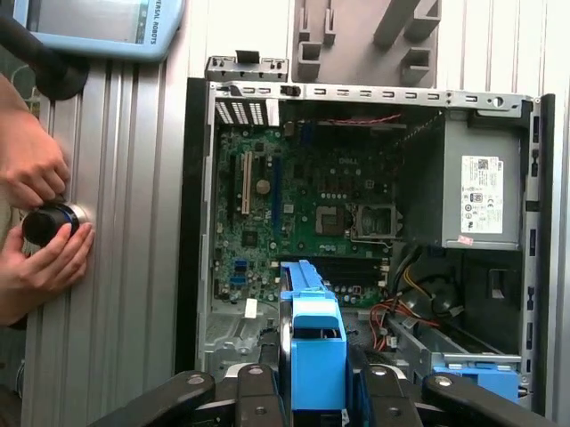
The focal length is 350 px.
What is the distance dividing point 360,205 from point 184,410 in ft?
1.365

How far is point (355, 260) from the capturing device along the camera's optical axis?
48.5cm

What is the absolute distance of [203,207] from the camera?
1.113 ft

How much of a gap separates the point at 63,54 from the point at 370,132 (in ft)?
1.453

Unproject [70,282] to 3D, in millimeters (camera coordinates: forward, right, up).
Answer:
(485, -298, -90)

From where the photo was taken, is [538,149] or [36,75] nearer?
[538,149]

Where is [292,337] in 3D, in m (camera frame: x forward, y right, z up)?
(0.138, 0.003, -0.047)

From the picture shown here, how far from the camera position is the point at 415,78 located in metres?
0.493

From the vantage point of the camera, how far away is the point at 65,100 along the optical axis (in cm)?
50.9

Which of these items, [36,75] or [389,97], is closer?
[389,97]

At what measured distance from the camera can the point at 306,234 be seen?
1.607 ft

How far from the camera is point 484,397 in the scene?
0.318 feet

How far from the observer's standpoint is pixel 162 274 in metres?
0.509

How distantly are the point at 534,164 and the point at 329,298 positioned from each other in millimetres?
303

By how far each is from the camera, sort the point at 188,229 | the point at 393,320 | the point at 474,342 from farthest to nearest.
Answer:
the point at 393,320 → the point at 474,342 → the point at 188,229

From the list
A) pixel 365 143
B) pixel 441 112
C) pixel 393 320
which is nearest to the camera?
pixel 441 112

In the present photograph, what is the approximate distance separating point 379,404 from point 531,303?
12.95 inches

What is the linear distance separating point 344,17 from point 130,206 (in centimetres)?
41.5

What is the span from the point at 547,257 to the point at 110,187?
54.2 centimetres

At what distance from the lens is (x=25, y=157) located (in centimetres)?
45.5

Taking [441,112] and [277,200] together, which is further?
[277,200]

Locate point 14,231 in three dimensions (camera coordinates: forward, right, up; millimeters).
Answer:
(460, -357, -18)

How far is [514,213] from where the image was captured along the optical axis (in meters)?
0.351
